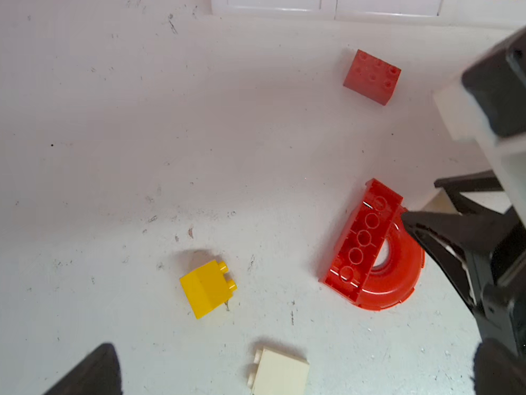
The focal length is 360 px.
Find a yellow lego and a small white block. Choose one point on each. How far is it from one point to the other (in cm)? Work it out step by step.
Yellow lego: at (210, 289), depth ≈ 27.3 cm
Small white block: at (277, 382), depth ≈ 27.0 cm
Difference in the image plane ≈ 8.3 cm
Depth difference = 27.3 − 27.0 = 0.3 cm
Total distance = √(difference in the image plane² + depth difference²) = √(8.3² + 0.3²) = 8.3 cm
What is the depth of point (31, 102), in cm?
32.7
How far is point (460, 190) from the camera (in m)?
0.244
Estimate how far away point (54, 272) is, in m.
0.290
